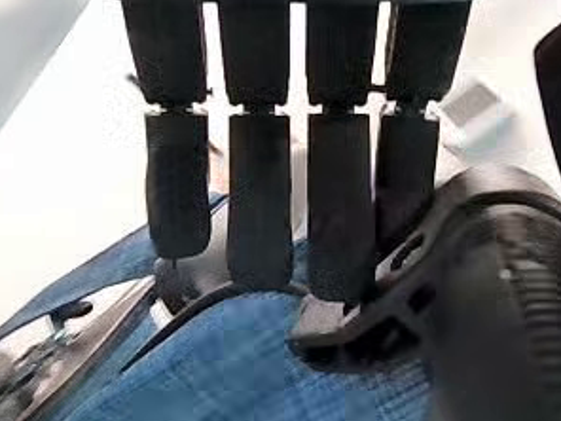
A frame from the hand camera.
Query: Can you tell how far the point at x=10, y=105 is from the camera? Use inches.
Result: About 11.7 in
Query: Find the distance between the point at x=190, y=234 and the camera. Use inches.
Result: About 4.7 in
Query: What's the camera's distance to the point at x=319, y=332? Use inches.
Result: About 4.2 in
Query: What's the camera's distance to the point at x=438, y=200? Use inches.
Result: About 3.9 in
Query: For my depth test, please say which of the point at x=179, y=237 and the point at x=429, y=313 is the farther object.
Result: The point at x=179, y=237
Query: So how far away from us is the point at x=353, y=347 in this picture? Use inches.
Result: About 4.0 in
